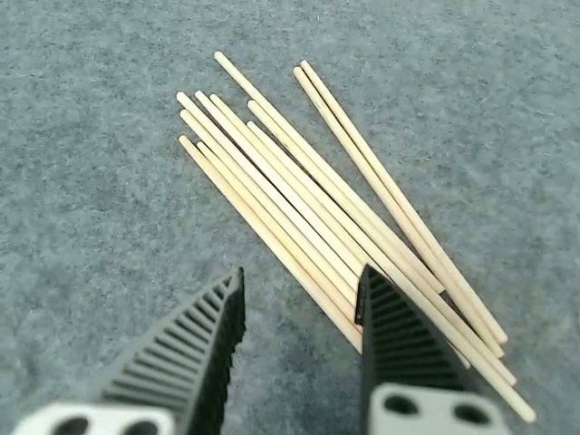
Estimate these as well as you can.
### Tell me which of the spot at 324,19 and the spot at 437,208 sits nearer to the lens.
The spot at 437,208

### I want to know how far the spot at 86,328 is from the camera.
159 millimetres

### Compute the depth of the spot at 470,103 in camera coordinates.
233 millimetres

